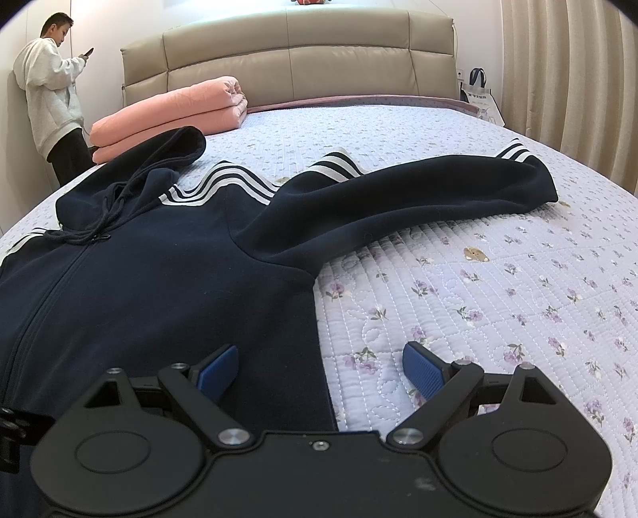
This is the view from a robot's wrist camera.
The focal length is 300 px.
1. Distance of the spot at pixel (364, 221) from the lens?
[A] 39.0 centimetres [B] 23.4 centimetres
B
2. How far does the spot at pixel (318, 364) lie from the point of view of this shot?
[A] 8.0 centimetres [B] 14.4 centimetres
B
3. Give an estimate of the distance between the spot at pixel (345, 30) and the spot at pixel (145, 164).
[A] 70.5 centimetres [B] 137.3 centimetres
B
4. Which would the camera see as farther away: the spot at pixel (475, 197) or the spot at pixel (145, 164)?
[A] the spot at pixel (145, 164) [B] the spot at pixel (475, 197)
A
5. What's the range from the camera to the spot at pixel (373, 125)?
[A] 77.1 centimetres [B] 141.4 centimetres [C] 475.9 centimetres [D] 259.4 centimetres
A
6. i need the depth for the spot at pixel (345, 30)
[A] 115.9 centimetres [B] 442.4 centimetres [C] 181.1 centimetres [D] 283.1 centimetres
A
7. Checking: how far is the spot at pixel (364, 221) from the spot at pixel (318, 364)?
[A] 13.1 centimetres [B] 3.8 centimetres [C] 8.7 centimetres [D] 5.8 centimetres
A
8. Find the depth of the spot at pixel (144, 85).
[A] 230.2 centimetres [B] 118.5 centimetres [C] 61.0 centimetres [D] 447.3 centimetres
B
